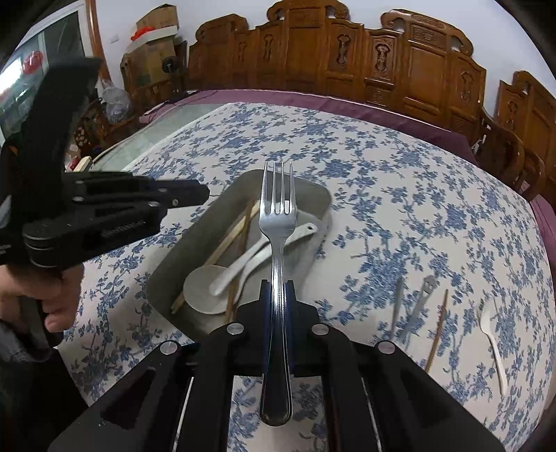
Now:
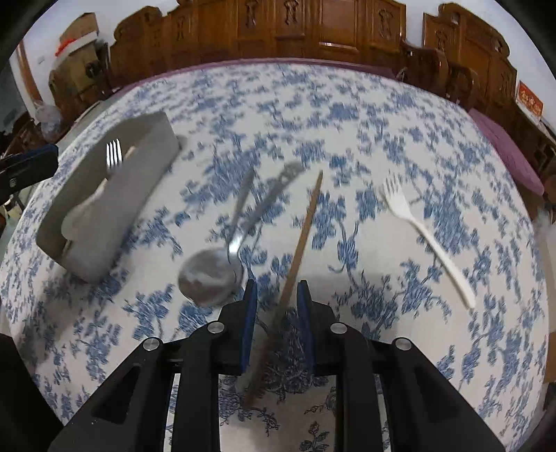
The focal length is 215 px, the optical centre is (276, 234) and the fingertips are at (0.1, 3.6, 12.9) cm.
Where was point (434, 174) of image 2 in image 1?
[507, 291]
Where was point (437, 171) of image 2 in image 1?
[509, 287]
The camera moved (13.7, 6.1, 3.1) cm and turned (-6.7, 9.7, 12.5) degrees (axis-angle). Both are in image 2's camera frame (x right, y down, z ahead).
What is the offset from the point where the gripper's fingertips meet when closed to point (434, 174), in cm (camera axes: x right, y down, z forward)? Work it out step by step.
Same point in image 1: (507, 291)
Lens distortion: too large to triangulate
Depth by eye ~ 20.0 cm
Right of the camera ~ 19.1 cm
Down from the camera ~ -7.3 cm
From the fingertips = (right, down, depth) - fingertips = (19.1, -7.3, 20.0) - (0.1, 3.6, 12.9) = (19.0, -10.9, 7.1) cm
Is that point where the fingertips would close? no
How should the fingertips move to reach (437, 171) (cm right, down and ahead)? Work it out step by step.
Same point in image 1: (509, 287)
Lens distortion: too large to triangulate
Depth by eye ~ 20.3 cm
Right of the camera ~ 20.1 cm
Down from the camera ~ -7.9 cm
From the fingertips = (right, down, depth) - fingertips = (20.1, -7.9, 20.3) - (0.1, 3.6, 12.9) = (20.0, -11.5, 7.4) cm
Is that point where the fingertips would close? no
